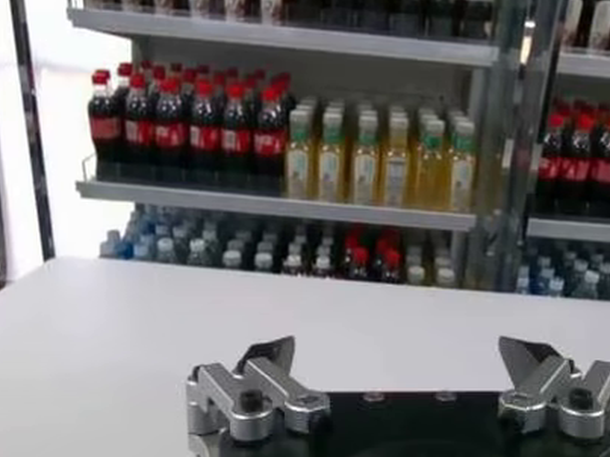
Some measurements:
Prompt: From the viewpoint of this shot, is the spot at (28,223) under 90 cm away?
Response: nope

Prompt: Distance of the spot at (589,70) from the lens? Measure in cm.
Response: 96.7 cm

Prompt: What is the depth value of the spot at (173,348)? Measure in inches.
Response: 18.7 in

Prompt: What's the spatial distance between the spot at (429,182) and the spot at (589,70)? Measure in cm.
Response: 41.2 cm

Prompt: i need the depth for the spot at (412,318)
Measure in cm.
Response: 53.1 cm

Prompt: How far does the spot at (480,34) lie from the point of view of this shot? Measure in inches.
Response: 40.1 in

